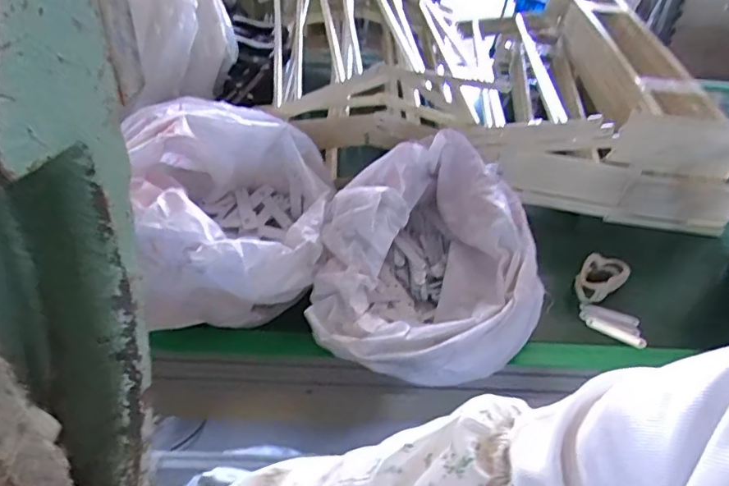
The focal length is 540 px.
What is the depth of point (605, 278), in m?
0.845
